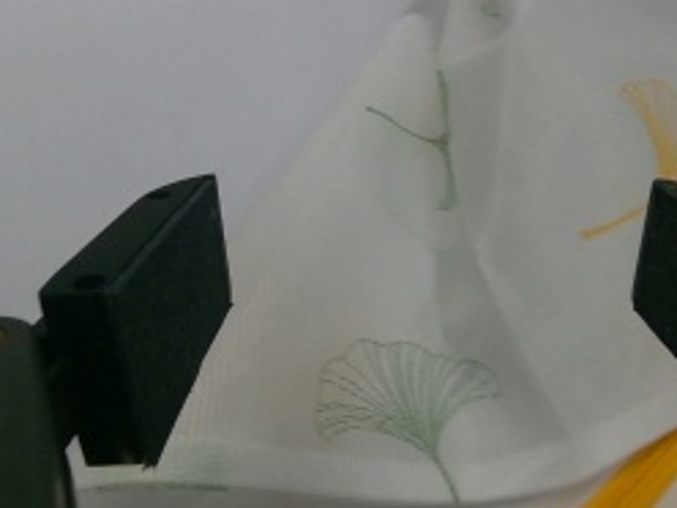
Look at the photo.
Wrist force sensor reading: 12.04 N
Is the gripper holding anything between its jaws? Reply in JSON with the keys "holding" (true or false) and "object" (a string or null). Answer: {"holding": false, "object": null}
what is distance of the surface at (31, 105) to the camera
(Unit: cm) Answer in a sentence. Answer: Its depth is about 25.4 centimetres.
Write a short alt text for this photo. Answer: Open black gripper jaws over a pale cloth with a ginkgo leaf print.
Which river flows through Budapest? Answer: The Danube flows through Budapest.
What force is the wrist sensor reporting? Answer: The wrist sensor is reporting 12.04 N.
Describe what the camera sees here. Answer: A thin, pale cloth printed with green and yellow ginkgo leaves lies loosely creased on a plain light surface. Two dark gripper jaws stand open on the left and right sides of the view. Something yellow shows in the bottom right corner.
